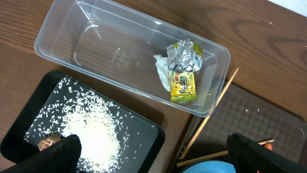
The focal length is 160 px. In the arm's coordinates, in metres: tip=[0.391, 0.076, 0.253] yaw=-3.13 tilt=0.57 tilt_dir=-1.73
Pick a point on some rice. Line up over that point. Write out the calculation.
Rice: pixel (91, 130)
Spot straight below the gripper: (141, 114)
Error right in the image: about -0.106 m
Error up in the image: about -0.034 m
Image right, in the arm's axes = (cos(yaw), sin(yaw)) = (cos(-3.13), sin(-3.13)) = (-1.000, -0.012)
Image up, in the arm's axes = (-sin(yaw), cos(yaw)) = (0.012, -1.000)
Move = error right * image right + error up * image up = -0.106 * (-1.000, -0.012) + (-0.034) * (0.012, -1.000) = (0.106, 0.035) m
Goal = tip + move = (0.391, 0.076) + (0.106, 0.035) = (0.497, 0.111) m
Length of the move = sqrt(0.106^2 + 0.035^2) = 0.112 m
Already lined up (within 0.02 m)? 0.112 >= 0.02, so no
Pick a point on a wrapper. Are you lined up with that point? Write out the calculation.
Wrapper: pixel (183, 77)
Spot straight below the gripper: (141, 114)
Error right in the image: about 0.086 m
Error up in the image: about 0.078 m
Image right, in the arm's axes = (cos(yaw), sin(yaw)) = (cos(-3.13), sin(-3.13)) = (-1.000, -0.012)
Image up, in the arm's axes = (-sin(yaw), cos(yaw)) = (0.012, -1.000)
Move = error right * image right + error up * image up = 0.086 * (-1.000, -0.012) + 0.078 * (0.012, -1.000) = (-0.085, -0.079) m
Goal = tip + move = (0.391, 0.076) + (-0.085, -0.079) = (0.306, -0.003) m
Length of the move = sqrt((-0.085)^2 + (-0.079)^2) = 0.116 m
Lined up (within 0.02 m)? 0.116 >= 0.02, so no
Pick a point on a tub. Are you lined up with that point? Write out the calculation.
Tub: pixel (72, 29)
Spot straight below the gripper: (141, 114)
Error right in the image: about -0.147 m
Error up in the image: about 0.176 m
Image right, in the arm's axes = (cos(yaw), sin(yaw)) = (cos(-3.13), sin(-3.13)) = (-1.000, -0.012)
Image up, in the arm's axes = (-sin(yaw), cos(yaw)) = (0.012, -1.000)
Move = error right * image right + error up * image up = -0.147 * (-1.000, -0.012) + 0.176 * (0.012, -1.000) = (0.149, -0.174) m
Goal = tip + move = (0.391, 0.076) + (0.149, -0.174) = (0.540, -0.098) m
Length of the move = sqrt(0.149^2 + (-0.174)^2) = 0.229 m
Lined up (within 0.02 m)? 0.229 >= 0.02, so no
